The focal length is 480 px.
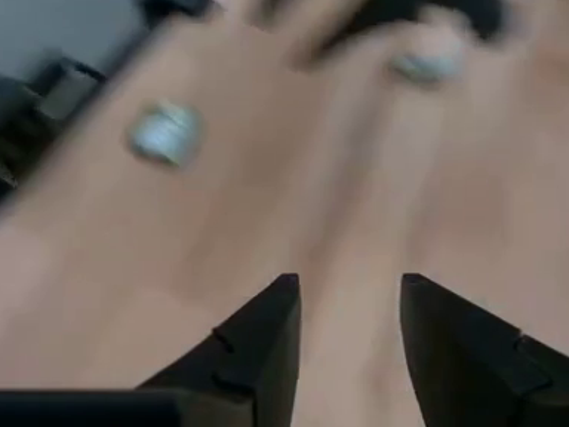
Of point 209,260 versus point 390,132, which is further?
point 390,132

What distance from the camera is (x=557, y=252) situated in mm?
288

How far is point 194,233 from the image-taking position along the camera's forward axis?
27.7cm

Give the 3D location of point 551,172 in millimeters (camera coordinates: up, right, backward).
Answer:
(29, 189, -327)

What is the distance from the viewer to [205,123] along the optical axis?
1.074 ft

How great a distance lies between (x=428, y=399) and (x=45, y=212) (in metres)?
0.25

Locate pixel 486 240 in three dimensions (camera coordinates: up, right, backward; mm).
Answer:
(-17, 125, -289)

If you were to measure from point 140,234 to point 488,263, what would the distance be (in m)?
0.20

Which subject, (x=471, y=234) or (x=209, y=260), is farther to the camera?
(x=471, y=234)

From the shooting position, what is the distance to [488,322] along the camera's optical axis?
0.08 meters

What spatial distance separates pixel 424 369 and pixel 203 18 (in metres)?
0.38

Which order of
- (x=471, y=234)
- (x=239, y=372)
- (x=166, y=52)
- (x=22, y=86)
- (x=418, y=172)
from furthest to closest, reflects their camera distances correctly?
(x=166, y=52) → (x=418, y=172) → (x=471, y=234) → (x=22, y=86) → (x=239, y=372)

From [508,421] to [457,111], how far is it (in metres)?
0.33

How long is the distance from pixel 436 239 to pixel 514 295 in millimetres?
54

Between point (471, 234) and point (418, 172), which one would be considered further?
point (418, 172)

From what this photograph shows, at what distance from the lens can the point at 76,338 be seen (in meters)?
0.24

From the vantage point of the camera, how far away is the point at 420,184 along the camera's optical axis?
12.22 inches

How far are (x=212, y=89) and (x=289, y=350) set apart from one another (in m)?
0.29

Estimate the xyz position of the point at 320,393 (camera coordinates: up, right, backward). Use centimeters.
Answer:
(-8.7, 1.8, -23.1)

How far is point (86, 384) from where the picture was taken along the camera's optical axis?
226 millimetres

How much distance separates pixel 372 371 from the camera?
0.783ft

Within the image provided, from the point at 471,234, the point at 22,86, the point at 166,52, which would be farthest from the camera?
the point at 166,52

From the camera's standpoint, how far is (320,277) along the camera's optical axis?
10.48 inches
